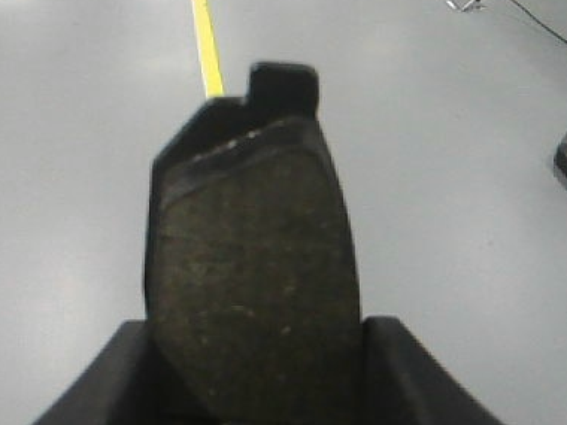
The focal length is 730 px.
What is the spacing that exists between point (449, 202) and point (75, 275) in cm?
88.1

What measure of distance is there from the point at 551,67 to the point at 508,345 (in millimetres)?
1193

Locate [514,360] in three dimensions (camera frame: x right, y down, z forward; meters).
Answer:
(0.428, 0.274, 1.401)

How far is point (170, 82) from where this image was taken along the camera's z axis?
87.32 inches

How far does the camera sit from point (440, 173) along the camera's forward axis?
1861 millimetres

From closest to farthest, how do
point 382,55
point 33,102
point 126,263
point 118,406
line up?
point 118,406
point 126,263
point 33,102
point 382,55

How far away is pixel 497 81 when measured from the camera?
7.334 ft

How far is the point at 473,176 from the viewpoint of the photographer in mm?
1857

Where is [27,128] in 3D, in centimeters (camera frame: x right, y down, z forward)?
(-70.7, -23.1, 201.2)

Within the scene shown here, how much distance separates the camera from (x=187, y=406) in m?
0.13

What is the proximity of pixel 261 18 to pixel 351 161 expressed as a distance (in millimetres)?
919

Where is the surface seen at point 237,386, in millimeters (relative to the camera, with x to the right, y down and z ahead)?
(-8, 30, 126)

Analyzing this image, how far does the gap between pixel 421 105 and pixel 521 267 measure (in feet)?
2.27

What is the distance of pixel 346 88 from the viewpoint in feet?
7.21

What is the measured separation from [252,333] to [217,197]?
0.93 inches

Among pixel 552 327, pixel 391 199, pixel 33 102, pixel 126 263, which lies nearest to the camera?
pixel 552 327

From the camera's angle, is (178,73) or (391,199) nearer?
(391,199)

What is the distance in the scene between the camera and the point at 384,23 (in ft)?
8.42

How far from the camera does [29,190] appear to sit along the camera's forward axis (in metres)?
1.79

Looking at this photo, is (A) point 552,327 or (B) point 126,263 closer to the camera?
(A) point 552,327

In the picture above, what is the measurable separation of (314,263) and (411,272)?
1.49 meters

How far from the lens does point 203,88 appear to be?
2176 millimetres
